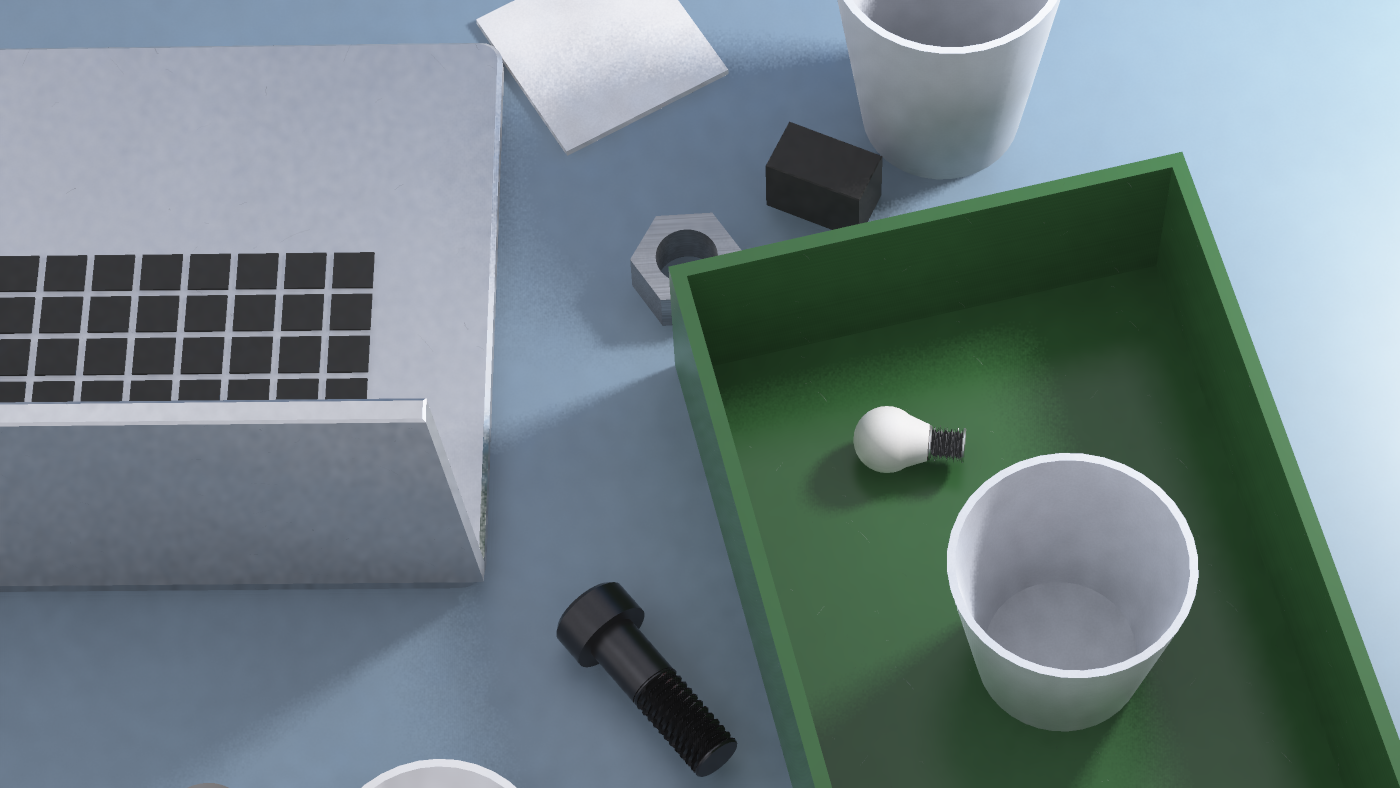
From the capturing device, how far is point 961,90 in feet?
4.547

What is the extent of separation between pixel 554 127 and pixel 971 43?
0.568ft

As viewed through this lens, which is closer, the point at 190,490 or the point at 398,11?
the point at 190,490

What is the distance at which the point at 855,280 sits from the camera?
1.387m

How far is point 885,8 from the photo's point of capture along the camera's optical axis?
145.3 centimetres

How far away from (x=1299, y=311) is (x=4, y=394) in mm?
506

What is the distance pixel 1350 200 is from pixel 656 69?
0.935 ft

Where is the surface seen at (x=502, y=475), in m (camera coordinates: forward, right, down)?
(1.400, -0.076, 0.031)

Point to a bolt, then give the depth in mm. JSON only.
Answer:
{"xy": [643, 674], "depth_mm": 1330}

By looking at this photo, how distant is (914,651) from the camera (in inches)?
53.37

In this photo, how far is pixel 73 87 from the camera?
4.849 feet

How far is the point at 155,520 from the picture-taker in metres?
1.278

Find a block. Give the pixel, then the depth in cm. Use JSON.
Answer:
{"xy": [823, 178], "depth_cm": 142.6}

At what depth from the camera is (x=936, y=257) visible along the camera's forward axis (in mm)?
1386

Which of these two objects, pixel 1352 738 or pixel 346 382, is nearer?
pixel 1352 738

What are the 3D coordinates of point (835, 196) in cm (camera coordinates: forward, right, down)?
(142.6, 5.3, -7.7)

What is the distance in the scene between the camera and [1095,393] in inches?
55.38

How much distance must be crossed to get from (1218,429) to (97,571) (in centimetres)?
42.8

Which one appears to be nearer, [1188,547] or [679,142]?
[1188,547]
